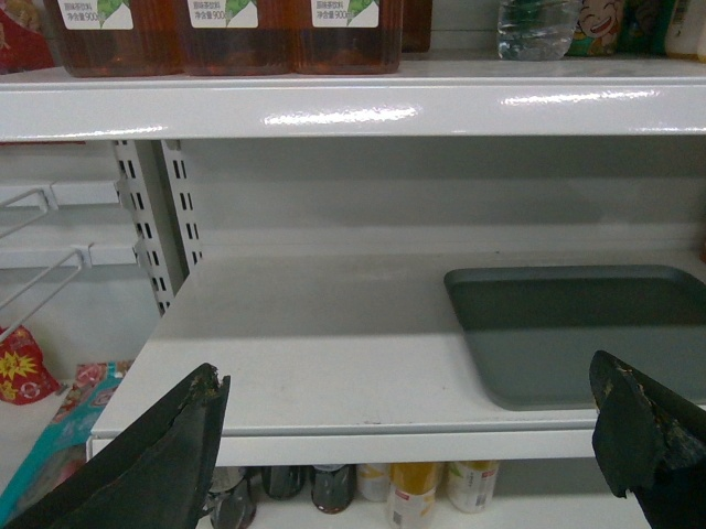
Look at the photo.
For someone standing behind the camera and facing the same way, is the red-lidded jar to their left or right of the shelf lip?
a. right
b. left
b. left

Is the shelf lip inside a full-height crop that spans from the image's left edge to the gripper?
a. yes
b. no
b. no

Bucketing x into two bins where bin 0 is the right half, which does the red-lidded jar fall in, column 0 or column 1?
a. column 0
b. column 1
b. column 1

